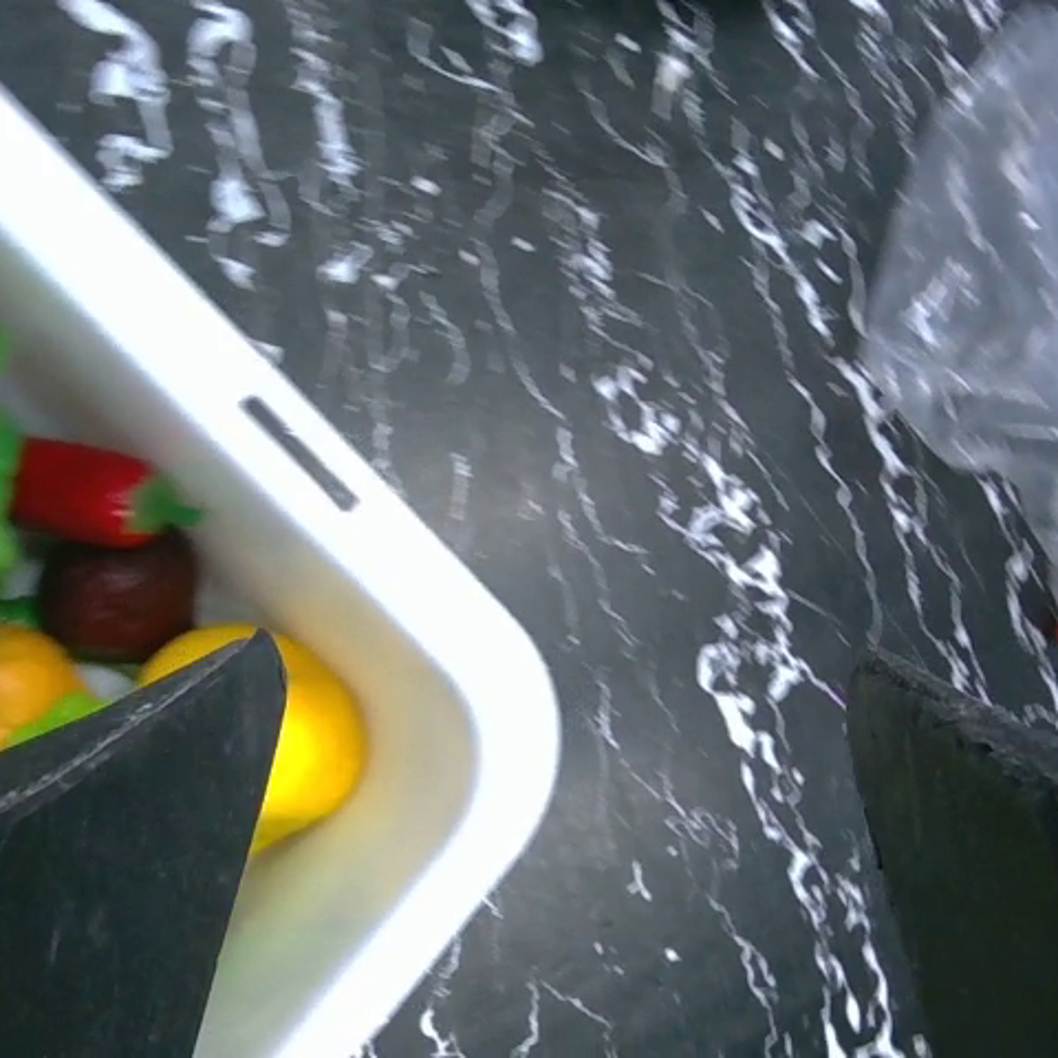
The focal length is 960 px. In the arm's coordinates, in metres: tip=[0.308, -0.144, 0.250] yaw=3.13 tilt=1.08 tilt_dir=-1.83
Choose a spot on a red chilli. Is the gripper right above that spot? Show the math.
Red chilli: at (91, 497)
Spot straight below the gripper: (390, 668)
Offset right in the image ≈ -0.078 m
Offset up in the image ≈ 0.050 m
Image right, in the arm's axes = (cos(yaw), sin(yaw)) = (cos(3.13), sin(3.13)) = (-1.000, 0.012)
Image up, in the arm's axes = (-sin(yaw), cos(yaw)) = (-0.012, -1.000)
Move = offset right × image right + offset up × image up = -0.078 × (-1.000, 0.012) + 0.050 × (-0.012, -1.000) = (0.077, -0.051) m
Goal = tip + move = (0.308, -0.144) + (0.077, -0.051) = (0.385, -0.195) m
Length of the move = √(0.077² + (-0.051)²) = 0.092 m
Lined up (within 0.02 m)? 0.092 ≥ 0.02, so no
